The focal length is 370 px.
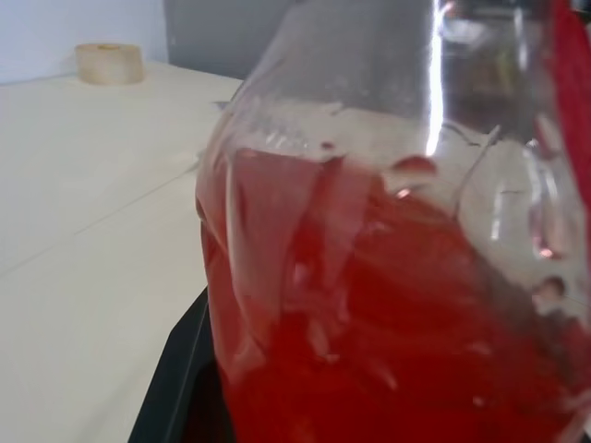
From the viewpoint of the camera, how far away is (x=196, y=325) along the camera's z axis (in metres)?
0.067

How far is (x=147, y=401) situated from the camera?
61mm

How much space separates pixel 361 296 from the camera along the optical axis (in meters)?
0.120

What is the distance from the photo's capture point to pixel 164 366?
6.7 centimetres

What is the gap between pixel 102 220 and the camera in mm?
307

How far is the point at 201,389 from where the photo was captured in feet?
0.202

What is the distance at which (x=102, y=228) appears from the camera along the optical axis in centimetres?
29.7

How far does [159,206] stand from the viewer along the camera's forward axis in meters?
0.332

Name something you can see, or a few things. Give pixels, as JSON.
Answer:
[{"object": "red drink", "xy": [369, 350]}]
